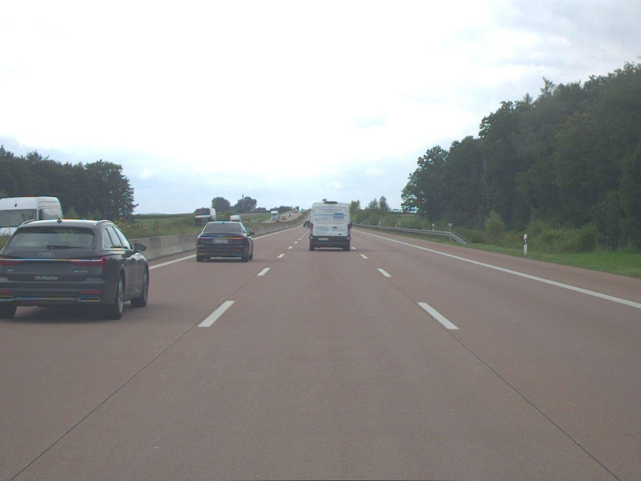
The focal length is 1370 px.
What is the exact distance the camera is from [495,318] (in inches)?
846

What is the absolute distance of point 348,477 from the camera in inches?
323

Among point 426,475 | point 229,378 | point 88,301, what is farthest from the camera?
point 88,301

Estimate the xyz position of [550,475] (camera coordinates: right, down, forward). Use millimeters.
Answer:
(1386, 1412, 8281)

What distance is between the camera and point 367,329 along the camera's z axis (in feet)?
62.9

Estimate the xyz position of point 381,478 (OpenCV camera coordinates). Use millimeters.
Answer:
(364, 1405, 8165)

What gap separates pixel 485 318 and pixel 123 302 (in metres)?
5.72

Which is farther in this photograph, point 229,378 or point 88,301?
point 88,301

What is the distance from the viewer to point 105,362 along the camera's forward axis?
573 inches

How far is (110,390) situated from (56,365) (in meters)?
2.29

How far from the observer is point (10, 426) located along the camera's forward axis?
10.2m

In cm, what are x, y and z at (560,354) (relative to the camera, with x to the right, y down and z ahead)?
(276, 131, 1578)

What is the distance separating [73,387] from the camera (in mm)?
12411

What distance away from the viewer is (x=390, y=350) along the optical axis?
53.1 feet

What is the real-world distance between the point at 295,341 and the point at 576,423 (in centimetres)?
711

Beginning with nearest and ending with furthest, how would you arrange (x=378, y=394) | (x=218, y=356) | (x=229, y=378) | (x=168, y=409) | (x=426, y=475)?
(x=426, y=475) < (x=168, y=409) < (x=378, y=394) < (x=229, y=378) < (x=218, y=356)

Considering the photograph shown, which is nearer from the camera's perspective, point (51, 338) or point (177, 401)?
point (177, 401)

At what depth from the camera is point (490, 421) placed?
10.5 meters

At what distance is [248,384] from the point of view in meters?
12.7

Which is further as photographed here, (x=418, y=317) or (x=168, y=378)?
(x=418, y=317)

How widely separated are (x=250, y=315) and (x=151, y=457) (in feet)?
42.6

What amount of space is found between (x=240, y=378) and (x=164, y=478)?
5.07m

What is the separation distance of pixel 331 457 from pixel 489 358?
258 inches
